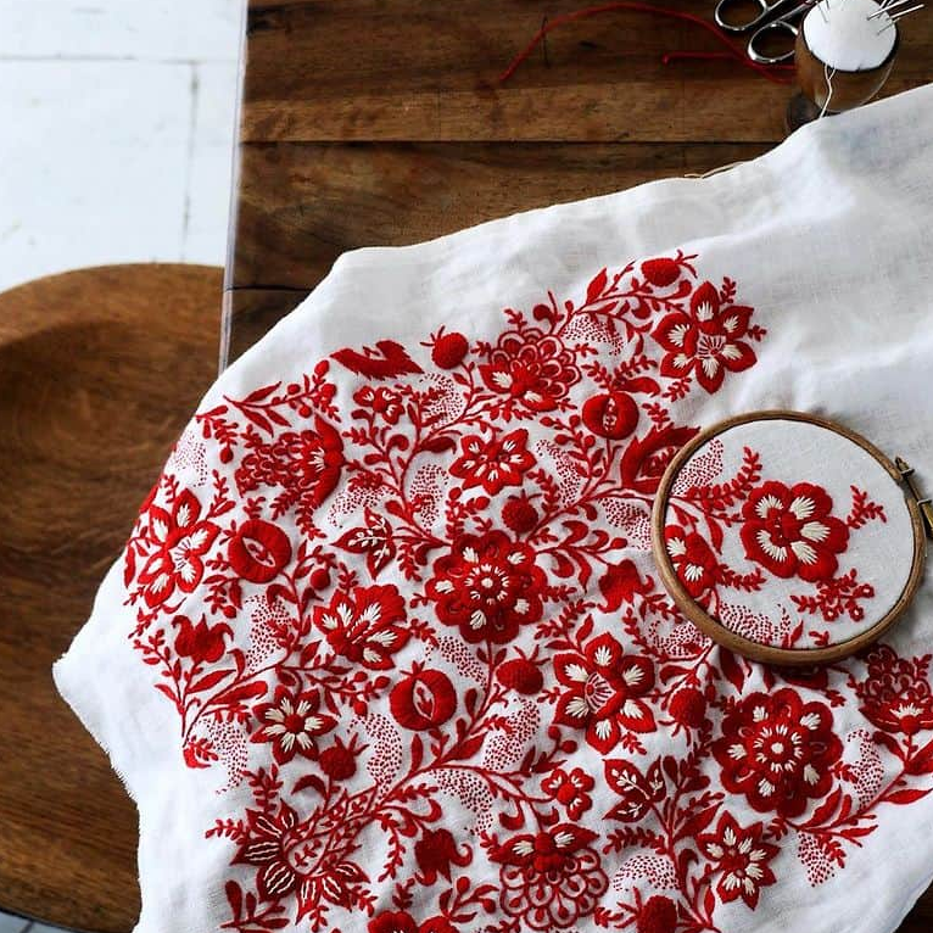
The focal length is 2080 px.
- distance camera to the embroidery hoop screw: 44 inches
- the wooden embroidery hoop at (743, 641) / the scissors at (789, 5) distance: 18 inches
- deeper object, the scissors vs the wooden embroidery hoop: the scissors
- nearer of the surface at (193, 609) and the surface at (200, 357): the surface at (193, 609)
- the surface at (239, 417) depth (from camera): 45 inches
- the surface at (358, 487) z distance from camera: 45 inches
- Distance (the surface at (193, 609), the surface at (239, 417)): 4 inches
